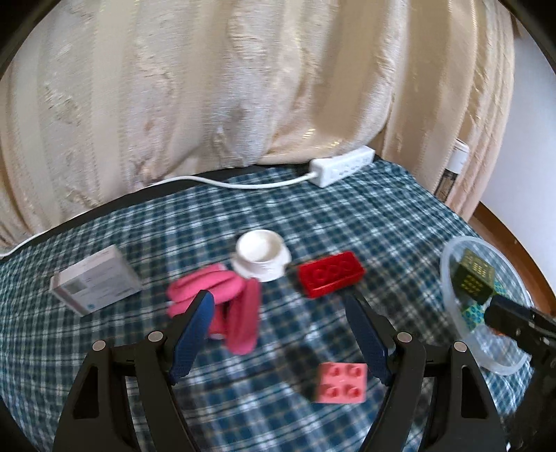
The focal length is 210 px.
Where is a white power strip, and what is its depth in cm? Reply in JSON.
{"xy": [342, 165], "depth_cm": 36.2}
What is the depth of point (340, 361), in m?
0.162
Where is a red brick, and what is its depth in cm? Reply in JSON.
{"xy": [330, 275], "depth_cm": 20.8}
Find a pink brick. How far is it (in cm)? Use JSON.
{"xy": [342, 382], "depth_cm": 11.6}
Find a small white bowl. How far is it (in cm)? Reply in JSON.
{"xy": [261, 254], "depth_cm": 22.7}
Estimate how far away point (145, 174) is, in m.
0.319
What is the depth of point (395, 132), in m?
0.472
